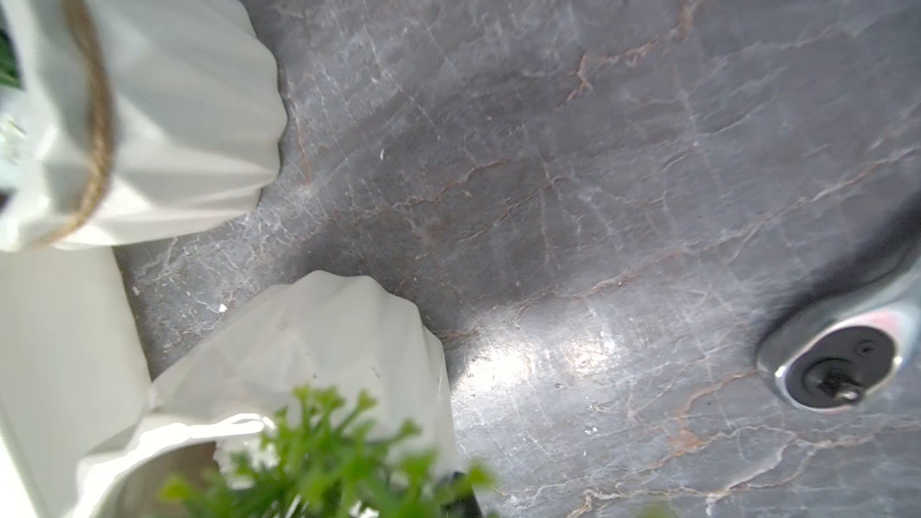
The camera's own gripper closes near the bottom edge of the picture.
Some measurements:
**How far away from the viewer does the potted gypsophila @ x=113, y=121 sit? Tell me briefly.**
Depth: 0.086 m.

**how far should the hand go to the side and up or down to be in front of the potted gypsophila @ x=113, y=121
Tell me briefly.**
Adjust 0.078 m to the left and 0.085 m up.

